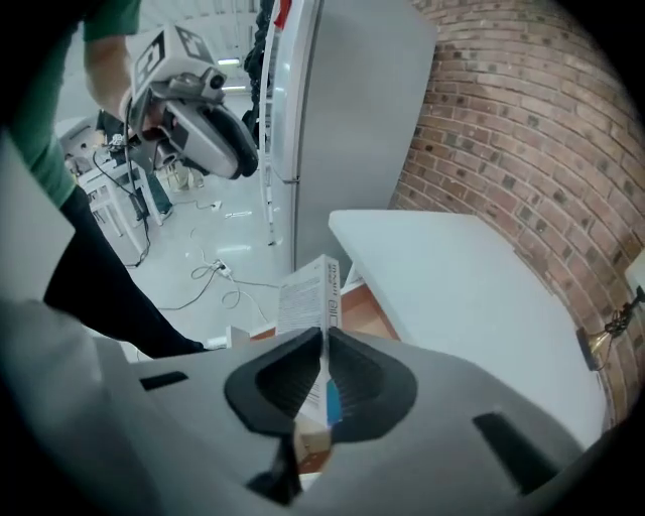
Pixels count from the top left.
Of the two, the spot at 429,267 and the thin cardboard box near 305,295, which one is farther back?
the spot at 429,267
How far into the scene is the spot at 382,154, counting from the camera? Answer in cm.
~53.4 cm
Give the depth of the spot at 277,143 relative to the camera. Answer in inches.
~19.6 in
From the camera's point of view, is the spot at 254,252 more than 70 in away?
no
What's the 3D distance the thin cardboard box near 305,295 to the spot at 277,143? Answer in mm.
~611 mm
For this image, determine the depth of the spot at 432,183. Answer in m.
~0.553 m
